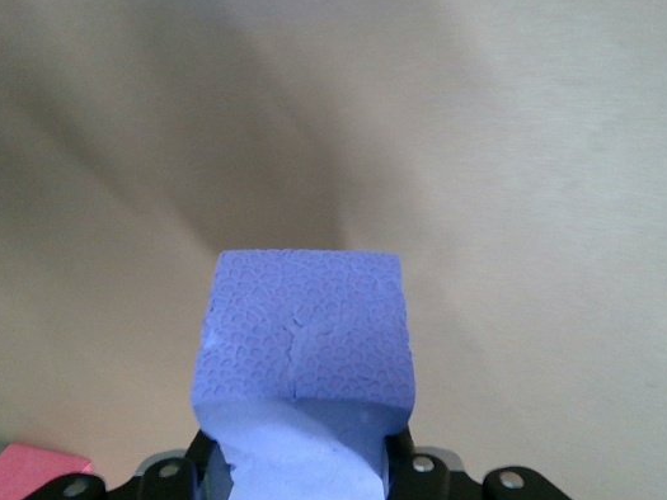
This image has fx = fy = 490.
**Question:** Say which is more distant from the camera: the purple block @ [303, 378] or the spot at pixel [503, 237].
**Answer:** The spot at pixel [503, 237]

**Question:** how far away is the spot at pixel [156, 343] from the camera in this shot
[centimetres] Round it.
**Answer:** 28 centimetres

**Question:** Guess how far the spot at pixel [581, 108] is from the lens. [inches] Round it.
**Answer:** 8 inches

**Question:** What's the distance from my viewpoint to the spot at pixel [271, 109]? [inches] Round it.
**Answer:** 9 inches

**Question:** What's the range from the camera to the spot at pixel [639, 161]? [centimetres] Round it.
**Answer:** 20 centimetres

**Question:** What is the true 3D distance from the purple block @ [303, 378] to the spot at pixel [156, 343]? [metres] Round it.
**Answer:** 0.18 metres

